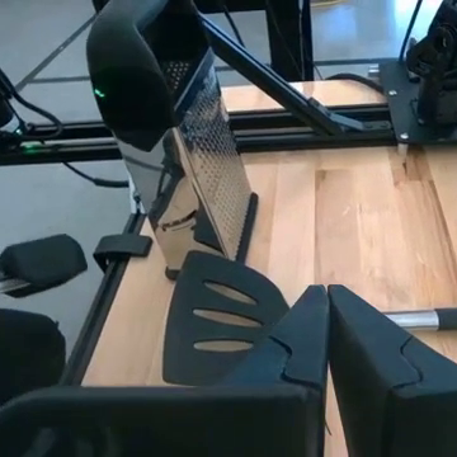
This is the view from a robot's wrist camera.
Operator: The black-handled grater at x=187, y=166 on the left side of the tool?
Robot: Yep.
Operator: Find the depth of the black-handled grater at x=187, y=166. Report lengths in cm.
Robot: That's 31.4 cm.
